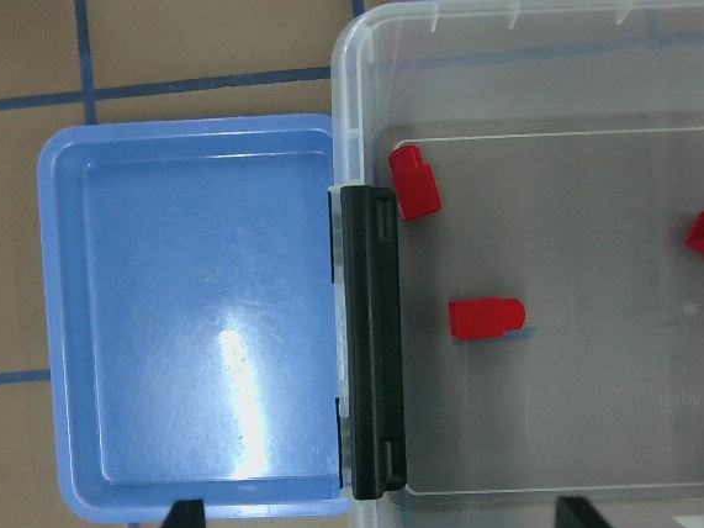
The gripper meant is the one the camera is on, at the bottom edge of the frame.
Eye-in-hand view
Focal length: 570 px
> Along the approach axis only, how far from the fingertips to the black latch at 376,444?
A) 162 mm B) 97 mm
A)
